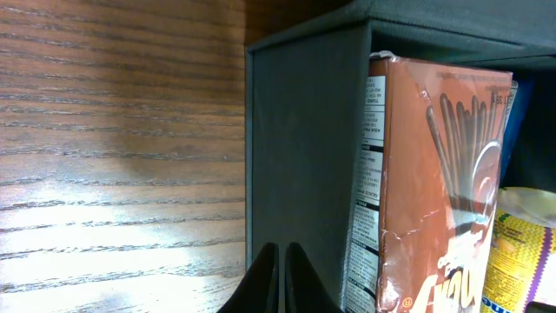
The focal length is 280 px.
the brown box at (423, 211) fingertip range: 5 centimeters
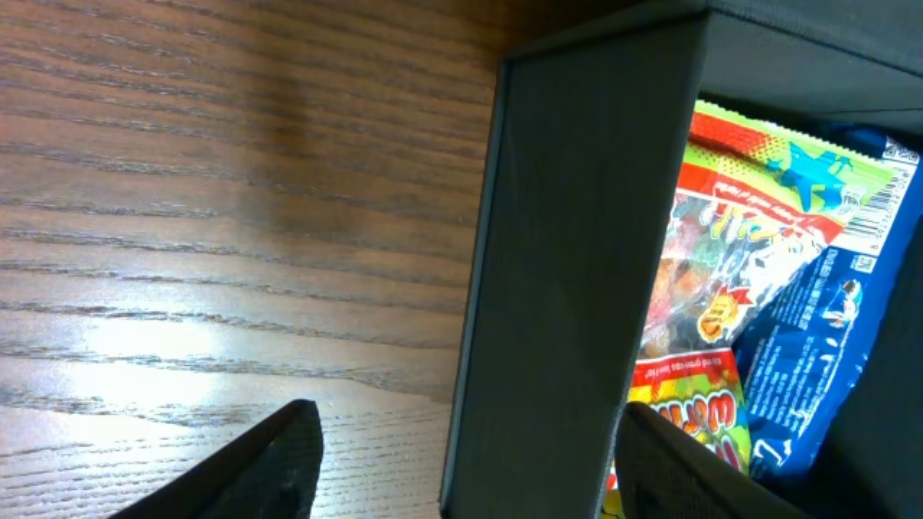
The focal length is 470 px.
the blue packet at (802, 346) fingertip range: 18 centimeters
